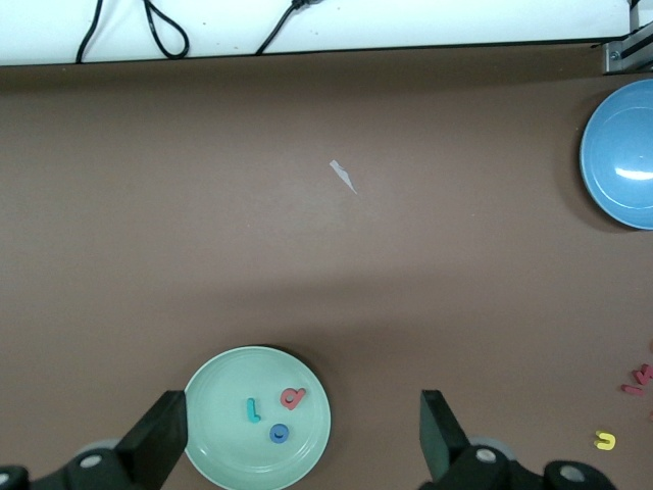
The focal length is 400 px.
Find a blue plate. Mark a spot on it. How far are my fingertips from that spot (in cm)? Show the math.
Where the fingertips would meet: at (304, 399), depth: about 16.4 cm
Blue plate: at (617, 138), depth: about 53.9 cm
Ahead = object depth - fingertip depth = 53.9 - 16.4 = 37.5 cm
Right of the fingertips: about 40.7 cm
Down from the fingertips: about -21.5 cm
Distance = sqrt(ahead^2 + right^2 + down^2) = sqrt(37.5^2 + 40.7^2 + (-21.5)^2) = 59.4 cm
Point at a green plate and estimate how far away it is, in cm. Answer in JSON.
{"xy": [235, 448], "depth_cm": 53.0}
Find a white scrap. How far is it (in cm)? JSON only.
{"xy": [334, 163], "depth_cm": 53.2}
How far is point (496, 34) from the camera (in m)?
0.53
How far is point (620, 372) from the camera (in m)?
0.55
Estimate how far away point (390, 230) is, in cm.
53.7
